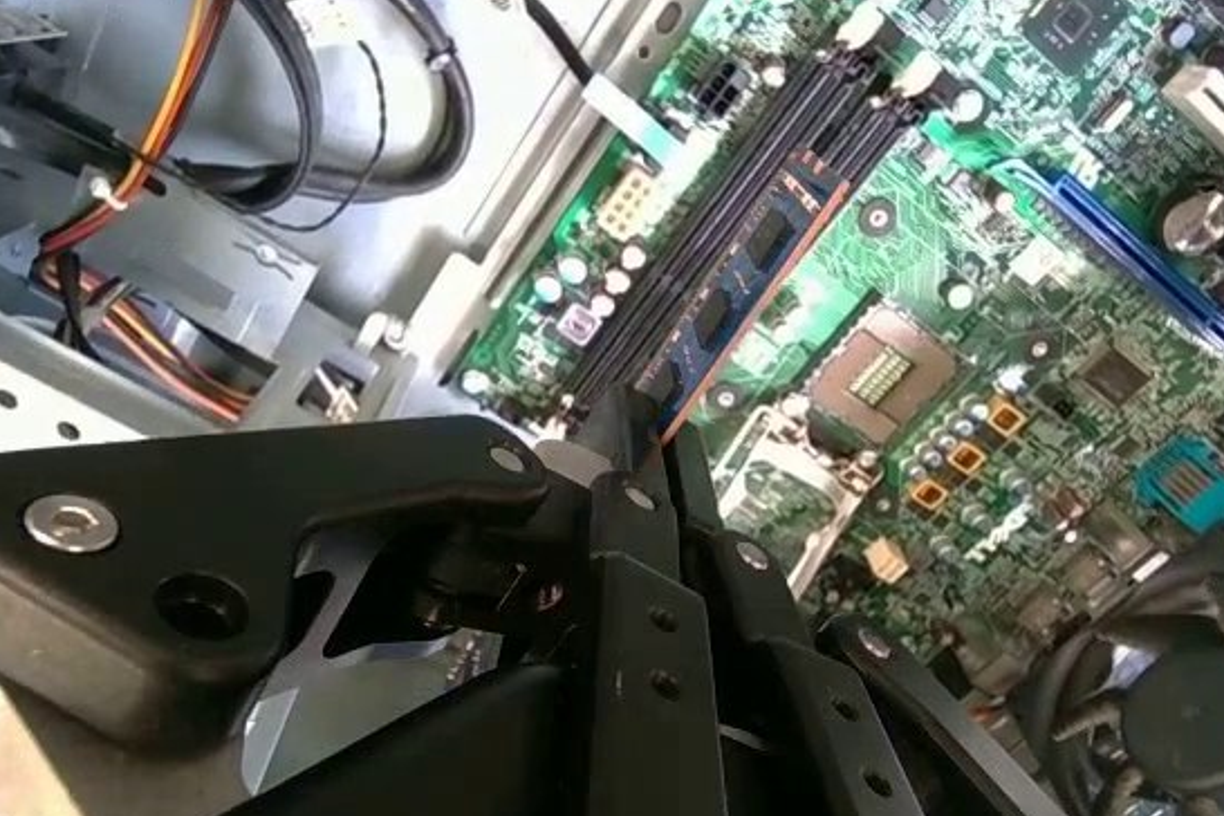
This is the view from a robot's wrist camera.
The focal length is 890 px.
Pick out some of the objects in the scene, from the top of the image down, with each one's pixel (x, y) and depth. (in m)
- black cable: [99, 140], 0.220 m
- black cable: [68, 267], 0.232 m
- orange and black wire: [124, 319], 0.269 m

